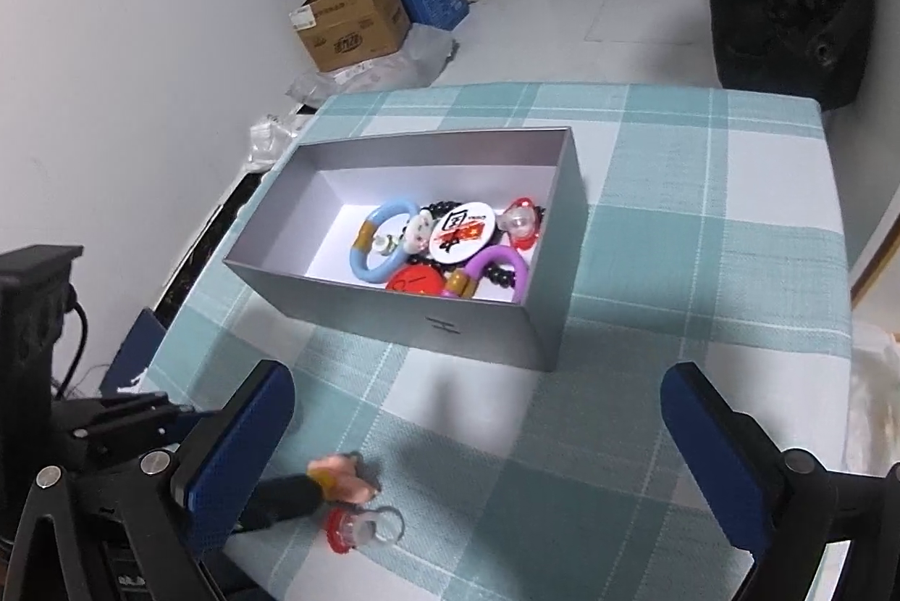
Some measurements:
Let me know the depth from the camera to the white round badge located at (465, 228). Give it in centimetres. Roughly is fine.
24 centimetres

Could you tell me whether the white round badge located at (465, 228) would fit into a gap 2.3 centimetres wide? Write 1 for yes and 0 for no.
0

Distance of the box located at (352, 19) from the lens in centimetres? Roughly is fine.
104 centimetres

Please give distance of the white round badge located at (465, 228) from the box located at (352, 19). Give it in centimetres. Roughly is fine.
103 centimetres

